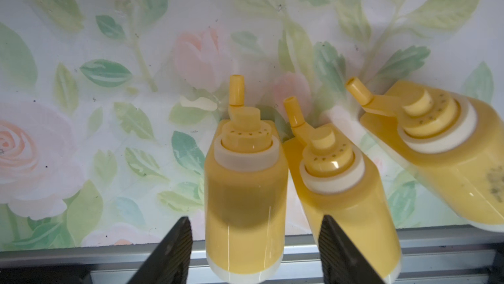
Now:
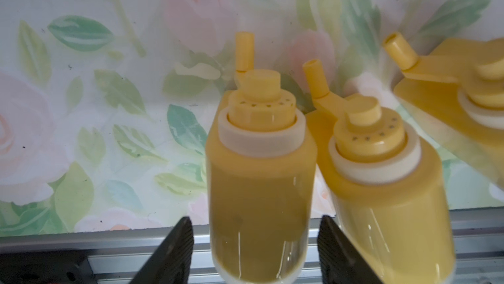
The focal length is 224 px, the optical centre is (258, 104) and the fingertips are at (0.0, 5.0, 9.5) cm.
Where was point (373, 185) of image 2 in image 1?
[329, 194]
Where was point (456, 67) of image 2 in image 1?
[394, 105]
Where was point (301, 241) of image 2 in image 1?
[279, 240]
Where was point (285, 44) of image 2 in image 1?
[270, 83]
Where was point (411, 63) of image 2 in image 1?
[367, 100]
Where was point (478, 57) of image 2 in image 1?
[404, 99]
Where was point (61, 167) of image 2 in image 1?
[77, 185]
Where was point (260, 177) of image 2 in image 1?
[244, 185]
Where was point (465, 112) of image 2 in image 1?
[402, 140]
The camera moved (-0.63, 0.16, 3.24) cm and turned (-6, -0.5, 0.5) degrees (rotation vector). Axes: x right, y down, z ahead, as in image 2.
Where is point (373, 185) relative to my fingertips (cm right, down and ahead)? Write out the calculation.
In image 1: (329, 194)
Lens distortion: small
Without the rotation = (329, 194) rotated by (6, 0.5, -0.5) degrees = (329, 167)
Shift in x = 329 - 373 = -44 px
Pixels from centre = 329 - 258 = 71 px
Depth = (focal length * move right - pixels from centre * move ahead) / shift = (224 * (-0.63) - 71 * 3.24) / (-44) = (-141.12 - 230.04) / (-44) = -371.16 / (-44) = 8.4 cm
Right of the camera: about 4.4 cm
Down from the camera: about 2.9 cm
From the fingertips = (right, down, depth) - fingertips = (4.4, 2.9, 8.4) - (0.0, 5.0, 9.5) = (4.4, -2.1, -1.1) cm
Between the fingers? no
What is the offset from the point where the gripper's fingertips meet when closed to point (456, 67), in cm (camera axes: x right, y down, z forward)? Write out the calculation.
In image 1: (394, 105)
Lens distortion: small
Without the rotation = (394, 105) rotated by (6, 0.5, -0.5) degrees = (397, 80)
Shift in x = 397 - 456 = -59 px
Pixels from centre = 397 - 258 = 139 px
Depth = (focal length * move right - pixels from centre * move ahead) / shift = (224 * (-0.63) - 139 * 3.24) / (-59) = (-141.12 - 450.36) / (-59) = -591.48 / (-59) = 10.0 cm
Right of the camera: about 8.9 cm
Down from the camera: about -1.5 cm
From the fingertips = (right, down, depth) - fingertips = (8.9, -1.5, 10.0) - (0.0, 5.0, 9.5) = (8.9, -6.5, 0.5) cm
Between the fingers? no
